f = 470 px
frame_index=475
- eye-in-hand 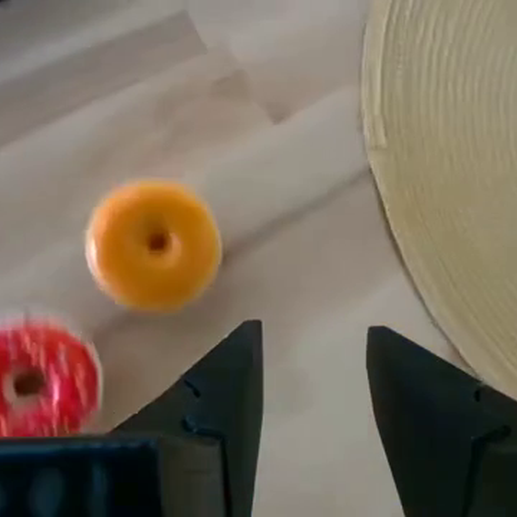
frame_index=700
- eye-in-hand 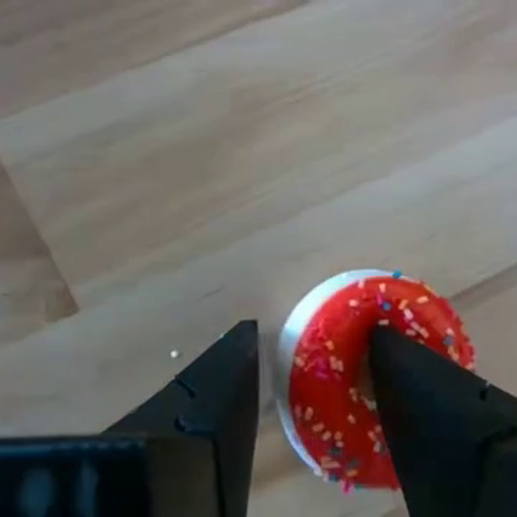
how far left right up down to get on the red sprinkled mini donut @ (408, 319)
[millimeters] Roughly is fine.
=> 15 millimetres right, 14 millimetres up.
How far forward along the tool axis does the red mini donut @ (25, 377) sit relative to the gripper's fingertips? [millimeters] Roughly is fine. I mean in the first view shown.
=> 35 millimetres.
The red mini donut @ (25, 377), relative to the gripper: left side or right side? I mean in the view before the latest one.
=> Left.
